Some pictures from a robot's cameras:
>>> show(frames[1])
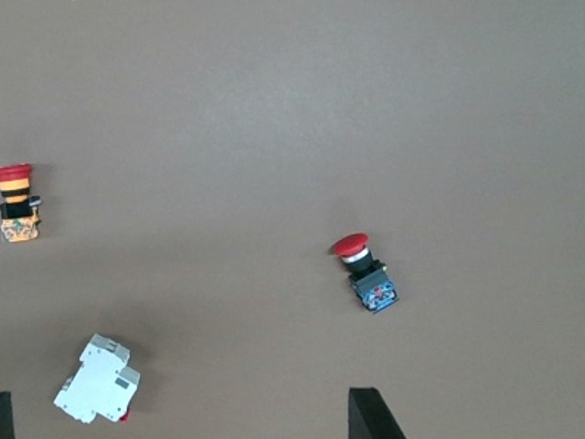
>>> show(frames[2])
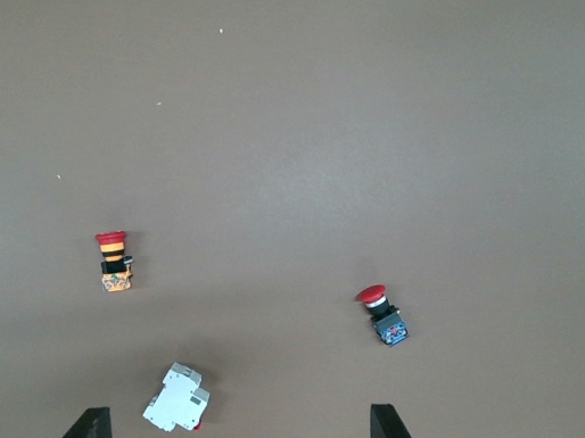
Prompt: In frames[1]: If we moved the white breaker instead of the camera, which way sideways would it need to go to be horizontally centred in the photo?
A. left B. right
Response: B

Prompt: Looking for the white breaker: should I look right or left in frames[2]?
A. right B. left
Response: B

